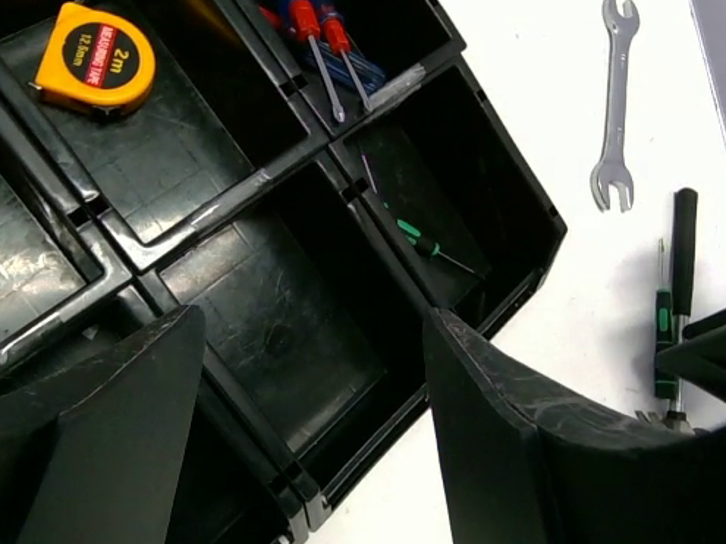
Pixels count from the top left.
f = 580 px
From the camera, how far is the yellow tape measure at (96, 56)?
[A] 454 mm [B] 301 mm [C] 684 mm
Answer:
B
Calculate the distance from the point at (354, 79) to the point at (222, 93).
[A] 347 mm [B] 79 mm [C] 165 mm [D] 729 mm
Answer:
B
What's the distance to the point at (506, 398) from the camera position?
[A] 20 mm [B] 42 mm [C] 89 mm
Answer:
C
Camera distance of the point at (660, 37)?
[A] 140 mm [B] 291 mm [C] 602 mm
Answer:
C
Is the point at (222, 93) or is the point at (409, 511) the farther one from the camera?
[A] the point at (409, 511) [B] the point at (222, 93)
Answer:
A
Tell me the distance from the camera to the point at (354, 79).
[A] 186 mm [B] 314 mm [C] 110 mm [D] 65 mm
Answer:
B
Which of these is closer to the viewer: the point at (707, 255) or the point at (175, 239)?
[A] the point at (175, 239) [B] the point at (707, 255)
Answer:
A
